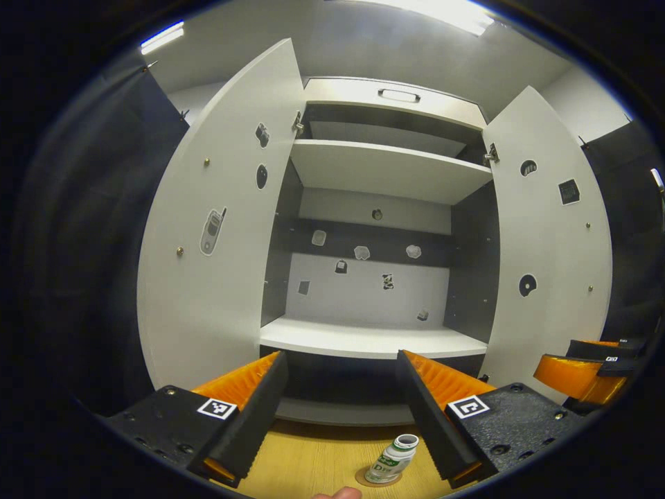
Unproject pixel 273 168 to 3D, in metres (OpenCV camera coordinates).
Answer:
(-0.101, -0.157, 0.346)

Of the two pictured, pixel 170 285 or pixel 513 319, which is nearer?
pixel 170 285

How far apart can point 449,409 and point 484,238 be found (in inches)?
20.15

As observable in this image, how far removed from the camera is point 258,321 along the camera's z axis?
346 millimetres

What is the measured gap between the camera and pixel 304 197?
0.682m

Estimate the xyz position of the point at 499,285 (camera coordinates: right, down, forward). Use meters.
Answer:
(0.338, 0.083, 0.350)

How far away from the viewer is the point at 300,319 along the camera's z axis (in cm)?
59.4

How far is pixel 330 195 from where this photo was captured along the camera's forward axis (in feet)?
2.231

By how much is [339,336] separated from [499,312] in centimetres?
34.9

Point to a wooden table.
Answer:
(317, 464)

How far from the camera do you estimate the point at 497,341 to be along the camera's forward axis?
30.4 cm

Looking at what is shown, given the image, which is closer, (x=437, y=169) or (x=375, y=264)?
(x=437, y=169)

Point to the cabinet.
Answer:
(386, 104)

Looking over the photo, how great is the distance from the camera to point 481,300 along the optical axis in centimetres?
42.2

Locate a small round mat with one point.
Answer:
(367, 479)

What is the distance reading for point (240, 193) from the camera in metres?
0.252

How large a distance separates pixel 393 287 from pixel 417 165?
15.76 inches

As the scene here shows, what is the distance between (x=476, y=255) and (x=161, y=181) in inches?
24.37

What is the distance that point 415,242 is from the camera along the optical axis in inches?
25.70

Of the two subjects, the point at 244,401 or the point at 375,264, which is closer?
the point at 244,401
